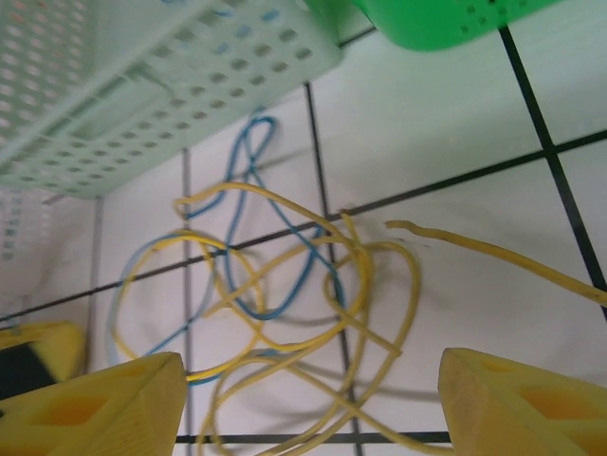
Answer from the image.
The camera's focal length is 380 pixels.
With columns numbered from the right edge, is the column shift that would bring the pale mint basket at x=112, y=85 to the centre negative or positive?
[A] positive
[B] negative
[B]
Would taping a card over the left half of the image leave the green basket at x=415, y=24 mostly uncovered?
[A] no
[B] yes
[B]
